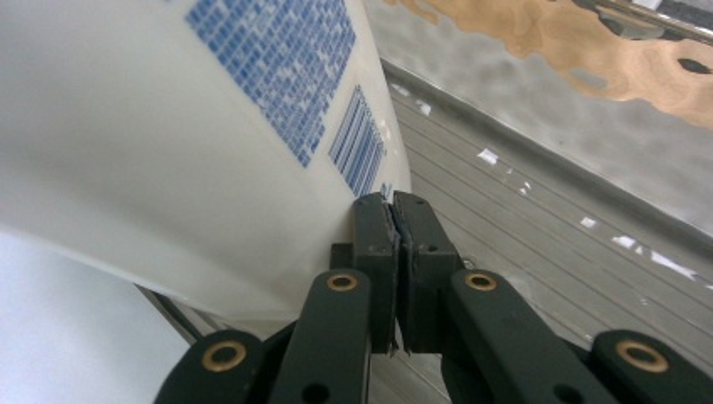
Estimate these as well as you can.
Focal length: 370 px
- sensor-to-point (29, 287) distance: 17.2 cm
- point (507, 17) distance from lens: 14.1 cm
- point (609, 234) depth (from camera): 15.7 cm
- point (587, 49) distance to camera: 12.9 cm
